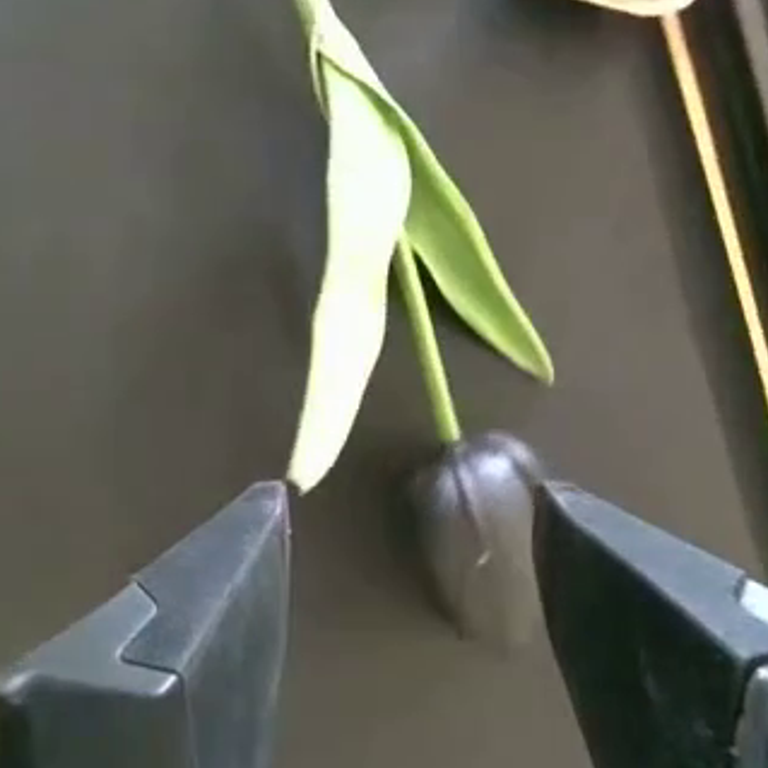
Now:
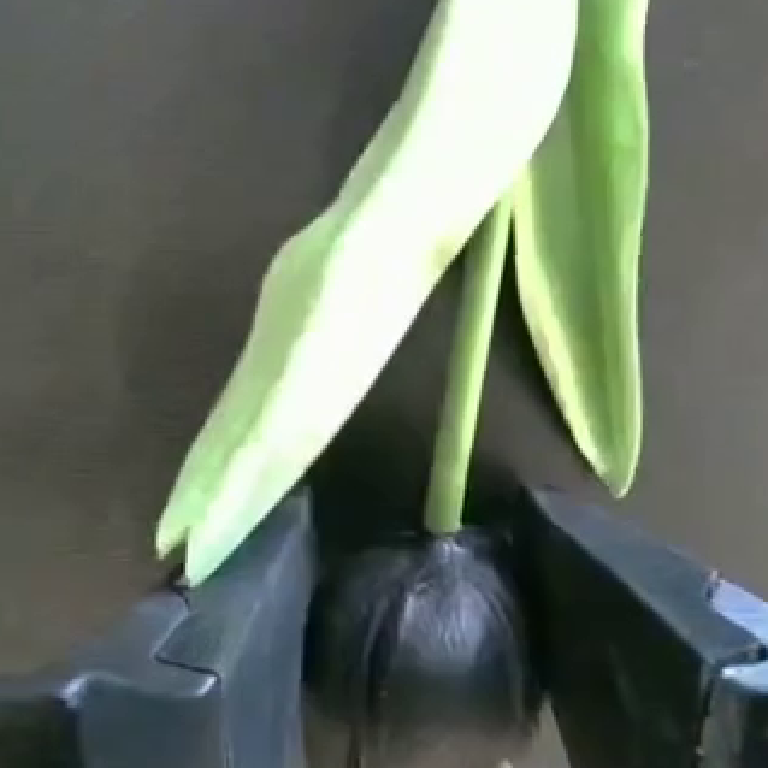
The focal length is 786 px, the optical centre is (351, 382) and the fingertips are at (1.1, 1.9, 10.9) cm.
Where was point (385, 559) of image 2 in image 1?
[425, 466]
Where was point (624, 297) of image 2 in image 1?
[493, 272]
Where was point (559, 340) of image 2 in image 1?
[470, 302]
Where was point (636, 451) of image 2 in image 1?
[546, 355]
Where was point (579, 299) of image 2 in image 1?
[471, 278]
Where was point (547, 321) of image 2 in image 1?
[459, 295]
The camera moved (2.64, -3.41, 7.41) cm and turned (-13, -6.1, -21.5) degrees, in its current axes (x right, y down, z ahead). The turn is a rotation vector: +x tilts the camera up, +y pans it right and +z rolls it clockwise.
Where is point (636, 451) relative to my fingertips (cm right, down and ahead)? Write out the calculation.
Match in image 1: (546, 355)
Lens distortion: small
With the camera's turn undone = (546, 355) rotated by (13, 6.1, 21.5) degrees = (672, 267)
Disparity in y = 267 - 451 = -184 px
Pixels from centre = 267 - 382 = -115 px
Depth = (focal length * move down - pixels from centre * move ahead) / disparity = (786 * (-3.41) - (-115) * 7.41) / (-184) = (-2680.26 - (-852.15)) / (-184) = -1828.11 / (-184) = 9.9 cm
Right of the camera = (x - centre x) * depth / focal length = (636 - 351) * 9.9 / 786 = 3.6 cm
Down from the camera = (y - centre y) * depth / focal length = (451 - 382) * 9.9 / 786 = 0.9 cm
From the fingertips = (right, down, depth) - fingertips = (3.6, 0.9, 9.9) - (1.1, 1.9, 10.9) = (2.5, -1.0, -1.0) cm
Between the fingers? maybe
